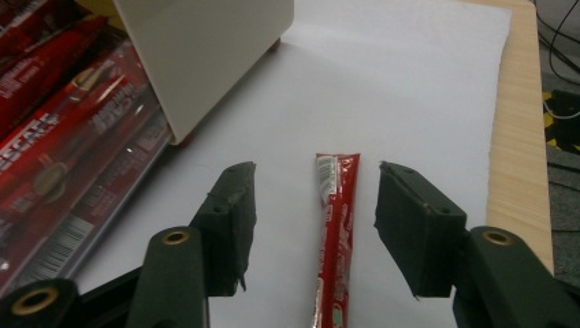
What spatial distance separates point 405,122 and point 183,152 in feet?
0.493

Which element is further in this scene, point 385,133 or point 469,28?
point 469,28

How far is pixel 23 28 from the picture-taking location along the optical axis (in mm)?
143

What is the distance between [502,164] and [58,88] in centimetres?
27.0

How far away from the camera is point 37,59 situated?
14.0 cm

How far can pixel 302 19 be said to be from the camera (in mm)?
296

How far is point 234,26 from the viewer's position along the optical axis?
18.0 centimetres

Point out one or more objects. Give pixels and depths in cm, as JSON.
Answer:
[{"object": "box", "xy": [204, 62], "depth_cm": 16.5}, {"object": "packet", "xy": [337, 226], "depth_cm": 13.6}]

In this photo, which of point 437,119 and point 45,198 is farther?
point 437,119

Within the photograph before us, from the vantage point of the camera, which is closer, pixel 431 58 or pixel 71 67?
pixel 71 67

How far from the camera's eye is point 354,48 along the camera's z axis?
263mm

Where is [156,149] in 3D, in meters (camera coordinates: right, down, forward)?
(-0.071, -0.008, 0.158)

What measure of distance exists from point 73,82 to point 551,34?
7.417 ft

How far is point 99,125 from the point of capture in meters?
0.122

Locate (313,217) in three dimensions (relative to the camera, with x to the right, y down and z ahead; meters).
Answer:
(0.013, 0.029, 0.160)

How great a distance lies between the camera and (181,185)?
17.5cm

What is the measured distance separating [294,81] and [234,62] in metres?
0.057

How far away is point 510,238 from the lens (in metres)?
0.065
